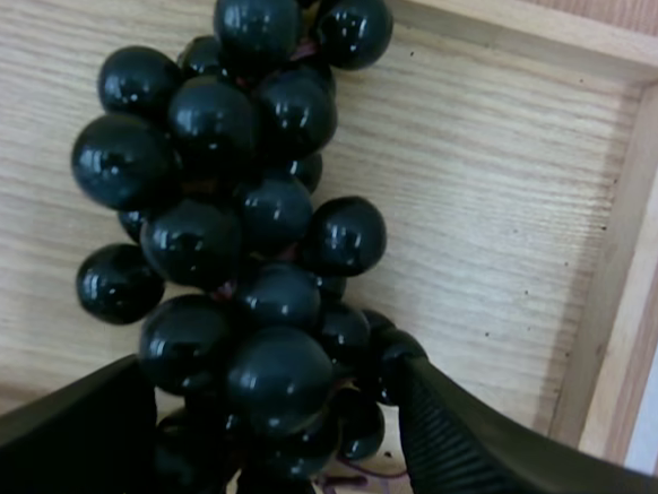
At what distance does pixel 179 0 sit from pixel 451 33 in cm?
8.4

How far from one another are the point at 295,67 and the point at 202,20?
4.9cm

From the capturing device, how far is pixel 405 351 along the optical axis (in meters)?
0.12

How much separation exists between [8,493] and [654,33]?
212 millimetres

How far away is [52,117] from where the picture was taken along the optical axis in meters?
0.13

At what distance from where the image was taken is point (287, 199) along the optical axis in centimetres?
10.5

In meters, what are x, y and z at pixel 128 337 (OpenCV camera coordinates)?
(-0.066, 0.030, 0.141)

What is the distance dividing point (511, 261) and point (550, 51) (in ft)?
0.22

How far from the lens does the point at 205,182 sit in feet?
0.34

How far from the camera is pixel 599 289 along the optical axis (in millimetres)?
143

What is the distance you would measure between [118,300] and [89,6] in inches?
3.65

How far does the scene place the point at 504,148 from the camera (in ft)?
0.47

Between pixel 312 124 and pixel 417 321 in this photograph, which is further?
pixel 417 321

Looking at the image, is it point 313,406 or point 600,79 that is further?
point 600,79

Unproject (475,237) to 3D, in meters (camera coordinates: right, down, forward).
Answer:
(0.048, -0.003, 0.145)

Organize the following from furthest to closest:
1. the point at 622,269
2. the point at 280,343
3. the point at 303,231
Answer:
the point at 622,269 → the point at 303,231 → the point at 280,343

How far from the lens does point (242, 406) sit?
0.274ft

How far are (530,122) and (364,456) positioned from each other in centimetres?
11.4

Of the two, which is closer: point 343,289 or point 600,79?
point 343,289

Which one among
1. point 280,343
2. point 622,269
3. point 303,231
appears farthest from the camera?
point 622,269

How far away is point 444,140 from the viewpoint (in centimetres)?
14.1

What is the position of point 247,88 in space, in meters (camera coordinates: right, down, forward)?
(-0.020, -0.038, 0.106)

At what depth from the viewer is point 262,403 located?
8.1 cm
